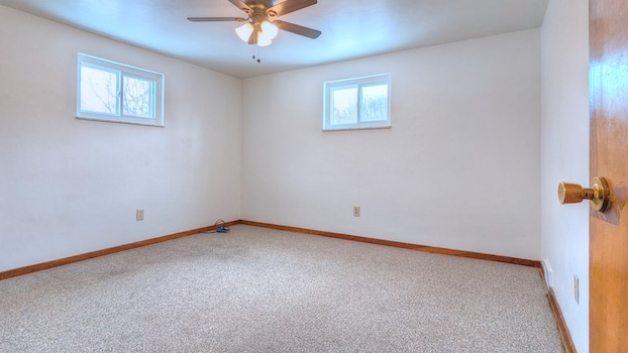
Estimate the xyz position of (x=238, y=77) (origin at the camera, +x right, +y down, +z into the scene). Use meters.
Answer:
(-1.15, -1.52, 4.65)

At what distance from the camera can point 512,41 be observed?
2.94m

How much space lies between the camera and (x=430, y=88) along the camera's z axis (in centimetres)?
335

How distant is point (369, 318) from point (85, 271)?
246cm

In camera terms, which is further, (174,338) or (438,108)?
(438,108)

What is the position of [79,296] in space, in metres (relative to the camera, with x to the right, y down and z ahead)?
(-1.67, 0.85, 2.17)

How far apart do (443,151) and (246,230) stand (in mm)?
2780

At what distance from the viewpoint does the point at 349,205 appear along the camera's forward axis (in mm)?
3896

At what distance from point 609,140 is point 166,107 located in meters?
4.04

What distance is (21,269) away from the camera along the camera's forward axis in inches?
103

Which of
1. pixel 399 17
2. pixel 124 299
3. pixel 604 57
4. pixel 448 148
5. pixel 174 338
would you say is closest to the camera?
pixel 604 57

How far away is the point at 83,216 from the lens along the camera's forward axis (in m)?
3.02

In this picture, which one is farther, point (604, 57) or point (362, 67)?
point (362, 67)

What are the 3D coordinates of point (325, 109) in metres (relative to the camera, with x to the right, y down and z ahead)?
(0.16, -0.90, 4.09)

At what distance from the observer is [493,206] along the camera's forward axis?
10.0ft

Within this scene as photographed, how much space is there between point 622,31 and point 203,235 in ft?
13.6

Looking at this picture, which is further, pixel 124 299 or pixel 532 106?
pixel 532 106

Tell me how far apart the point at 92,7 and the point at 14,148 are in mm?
1359

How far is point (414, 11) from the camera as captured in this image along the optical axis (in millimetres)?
2565

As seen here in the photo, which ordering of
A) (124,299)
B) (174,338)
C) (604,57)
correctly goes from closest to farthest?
(604,57)
(174,338)
(124,299)

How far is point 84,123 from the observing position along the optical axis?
3022mm

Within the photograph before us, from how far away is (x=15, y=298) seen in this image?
2140mm

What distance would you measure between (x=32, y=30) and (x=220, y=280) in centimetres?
273
